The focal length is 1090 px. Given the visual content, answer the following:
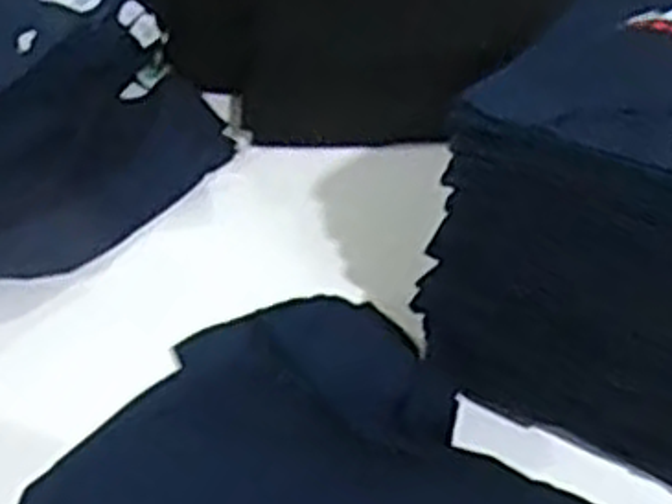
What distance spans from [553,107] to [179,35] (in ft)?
1.620

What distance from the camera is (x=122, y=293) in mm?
908

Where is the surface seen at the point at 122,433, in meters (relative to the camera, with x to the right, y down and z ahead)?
(-0.158, 0.134, 0.799)

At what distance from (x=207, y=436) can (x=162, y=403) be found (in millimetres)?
52

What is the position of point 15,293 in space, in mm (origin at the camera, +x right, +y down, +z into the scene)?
(-273, 35, 918)

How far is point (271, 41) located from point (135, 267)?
11.78 inches

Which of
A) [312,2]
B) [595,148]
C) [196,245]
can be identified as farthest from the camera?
[312,2]

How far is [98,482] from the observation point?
76.8 centimetres

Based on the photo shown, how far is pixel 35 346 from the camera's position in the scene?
0.871 metres

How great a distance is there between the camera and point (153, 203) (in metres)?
1.004

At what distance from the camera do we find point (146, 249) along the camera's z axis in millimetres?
957

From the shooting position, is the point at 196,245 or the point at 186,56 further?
the point at 186,56

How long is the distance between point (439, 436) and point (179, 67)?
0.517 metres

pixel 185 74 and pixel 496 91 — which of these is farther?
pixel 185 74

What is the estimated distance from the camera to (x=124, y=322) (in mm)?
877

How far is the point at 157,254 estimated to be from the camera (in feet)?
3.116

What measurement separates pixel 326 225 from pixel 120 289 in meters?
0.194

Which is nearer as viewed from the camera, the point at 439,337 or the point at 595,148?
the point at 595,148

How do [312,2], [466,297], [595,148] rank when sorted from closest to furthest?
1. [595,148]
2. [466,297]
3. [312,2]

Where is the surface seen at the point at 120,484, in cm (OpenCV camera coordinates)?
(-15.3, 16.6, 76.5)

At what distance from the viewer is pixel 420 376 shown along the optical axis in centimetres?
80.2

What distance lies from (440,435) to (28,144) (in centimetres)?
47.0

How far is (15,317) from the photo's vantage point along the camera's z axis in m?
0.900
